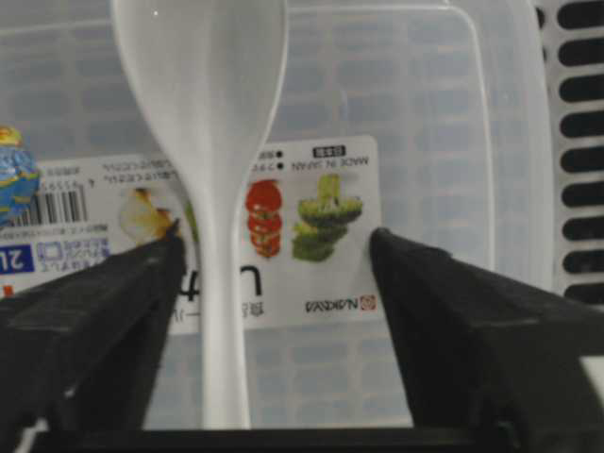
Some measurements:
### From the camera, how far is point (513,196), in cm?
17 cm or so.

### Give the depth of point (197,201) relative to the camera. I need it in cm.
Approximately 16 cm.

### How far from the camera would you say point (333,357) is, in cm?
I'd say 18 cm.

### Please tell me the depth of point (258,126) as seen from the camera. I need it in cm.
17 cm from the camera.

